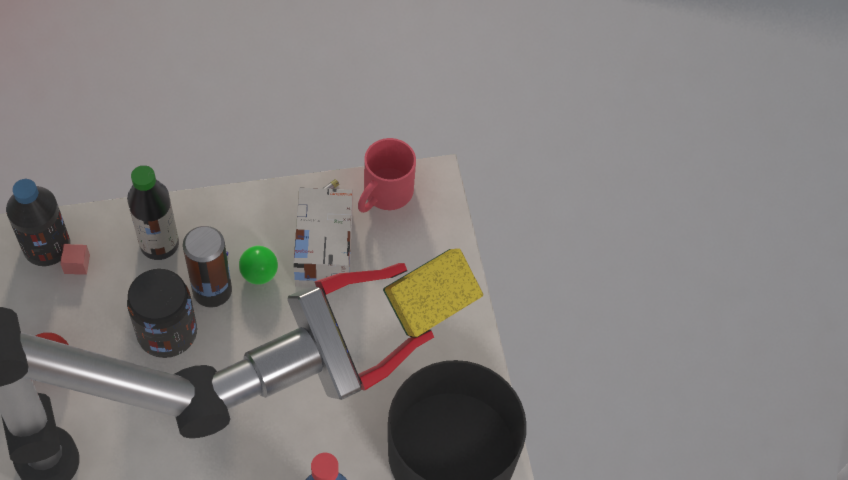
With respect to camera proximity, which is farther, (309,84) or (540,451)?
(309,84)

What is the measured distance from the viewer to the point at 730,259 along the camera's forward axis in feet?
9.477

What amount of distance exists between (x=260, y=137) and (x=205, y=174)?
0.151 m

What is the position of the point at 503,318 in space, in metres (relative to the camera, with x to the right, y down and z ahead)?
(0.164, 0.162, 2.792)

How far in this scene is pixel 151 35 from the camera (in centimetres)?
311.2

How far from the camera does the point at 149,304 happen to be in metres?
1.689

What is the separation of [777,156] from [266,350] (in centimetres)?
179.2

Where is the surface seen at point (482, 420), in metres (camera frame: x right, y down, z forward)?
(0.076, 0.234, 1.747)

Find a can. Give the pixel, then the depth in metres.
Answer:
(207, 266), 1.711 metres

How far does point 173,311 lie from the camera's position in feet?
5.529

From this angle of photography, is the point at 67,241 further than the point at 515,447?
Yes

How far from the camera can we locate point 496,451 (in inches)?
67.99

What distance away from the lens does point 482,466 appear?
1.716 m

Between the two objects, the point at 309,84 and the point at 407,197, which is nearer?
the point at 407,197

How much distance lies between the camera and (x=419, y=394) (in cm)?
173.7

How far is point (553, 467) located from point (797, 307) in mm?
646

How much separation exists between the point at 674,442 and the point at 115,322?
1294mm

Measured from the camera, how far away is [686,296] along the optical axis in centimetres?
283.8

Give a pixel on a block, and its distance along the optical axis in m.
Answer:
(75, 259), 1.806 m
